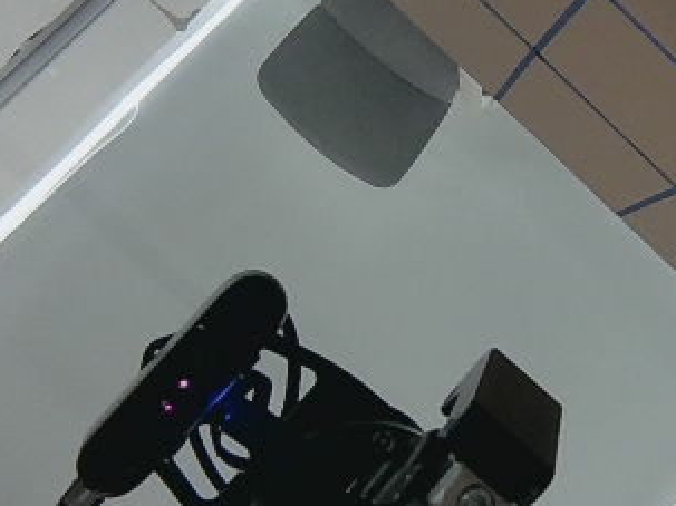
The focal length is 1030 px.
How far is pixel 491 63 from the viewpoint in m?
1.37

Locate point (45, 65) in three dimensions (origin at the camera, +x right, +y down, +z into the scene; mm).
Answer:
(-372, -242, 1403)

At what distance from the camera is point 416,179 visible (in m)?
2.51

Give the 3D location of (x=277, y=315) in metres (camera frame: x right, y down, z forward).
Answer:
(-0.020, 0.022, 0.364)

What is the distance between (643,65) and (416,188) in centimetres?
147.9

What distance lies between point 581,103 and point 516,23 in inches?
5.17

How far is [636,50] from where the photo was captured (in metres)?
1.02

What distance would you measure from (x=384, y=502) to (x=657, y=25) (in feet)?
2.60

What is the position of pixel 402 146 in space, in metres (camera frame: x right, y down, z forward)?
(0.144, -0.239, 2.306)

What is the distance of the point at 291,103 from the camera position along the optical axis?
2336 millimetres

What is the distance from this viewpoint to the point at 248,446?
0.34 meters

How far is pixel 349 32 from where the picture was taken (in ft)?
7.67

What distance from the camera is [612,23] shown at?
1021 mm

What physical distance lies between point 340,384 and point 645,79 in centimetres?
82.3

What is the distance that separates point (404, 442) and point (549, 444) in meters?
0.06

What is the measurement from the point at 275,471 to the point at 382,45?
2026mm

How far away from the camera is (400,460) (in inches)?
11.63

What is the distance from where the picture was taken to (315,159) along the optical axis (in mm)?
2497
